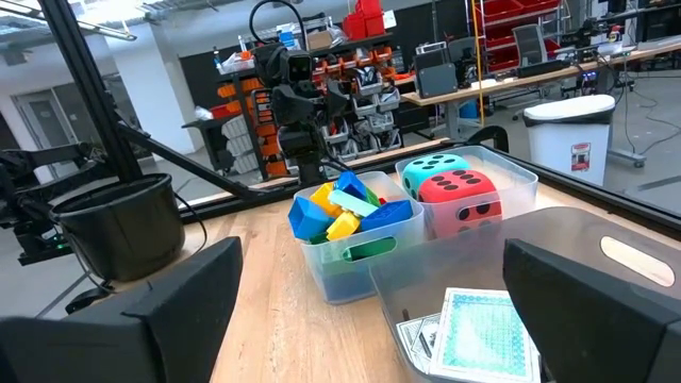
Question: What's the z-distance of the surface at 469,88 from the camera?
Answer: 2.270 metres

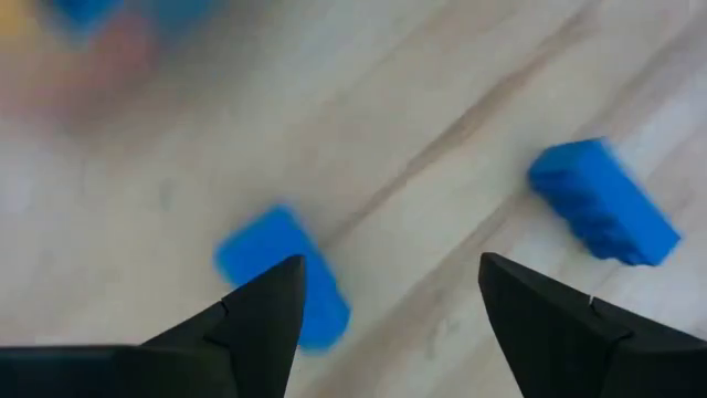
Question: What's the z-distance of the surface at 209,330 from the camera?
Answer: 0.062 metres

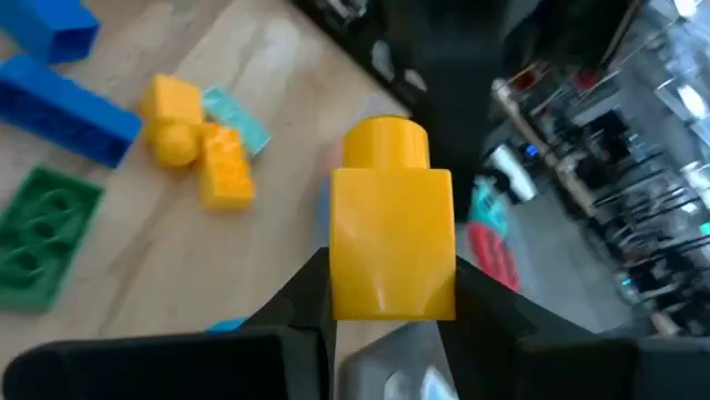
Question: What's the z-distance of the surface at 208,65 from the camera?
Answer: 0.324 metres

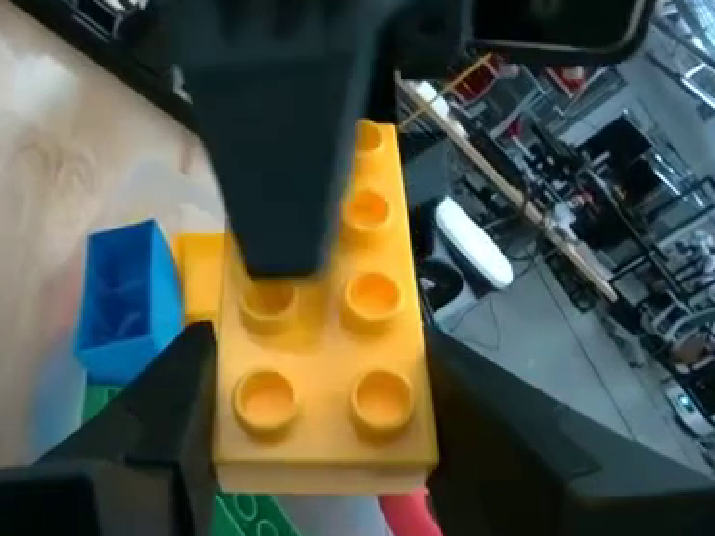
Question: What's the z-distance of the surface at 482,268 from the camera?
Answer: 2.159 metres

